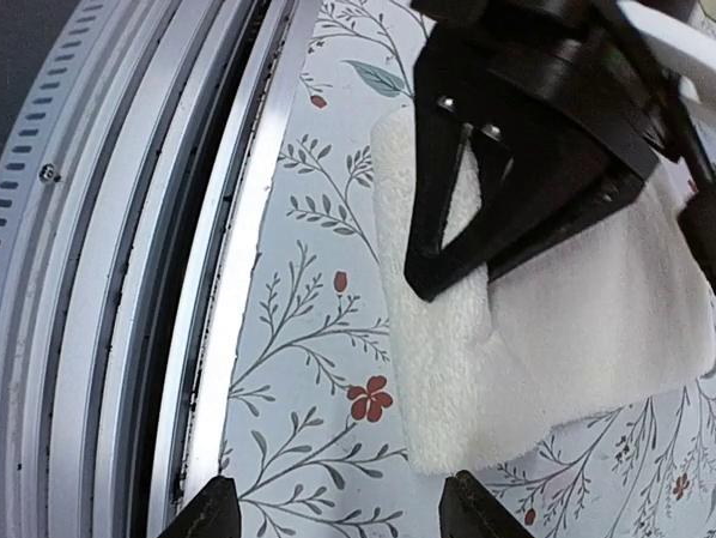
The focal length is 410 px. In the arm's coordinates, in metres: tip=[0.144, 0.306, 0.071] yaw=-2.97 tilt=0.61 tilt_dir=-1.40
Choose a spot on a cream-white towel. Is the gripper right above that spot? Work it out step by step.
Cream-white towel: at (598, 326)
Where the gripper would land: (339, 442)
Gap right in the image ≈ 0.115 m
Gap up in the image ≈ 0.041 m
Image right, in the arm's axes = (cos(yaw), sin(yaw)) = (cos(-2.97), sin(-2.97)) = (-0.985, -0.171)
Image up, in the arm's axes = (-sin(yaw), cos(yaw)) = (0.171, -0.985)
Move = gap right × image right + gap up × image up = 0.115 × (-0.985, -0.171) + 0.041 × (0.171, -0.985) = (-0.106, -0.060) m
Goal = tip + move = (0.144, 0.306) + (-0.106, -0.060) = (0.038, 0.246) m
Length of the move = √((-0.106)² + (-0.060)²) = 0.122 m
Lined up (within 0.02 m)? 0.122 ≥ 0.02, so no
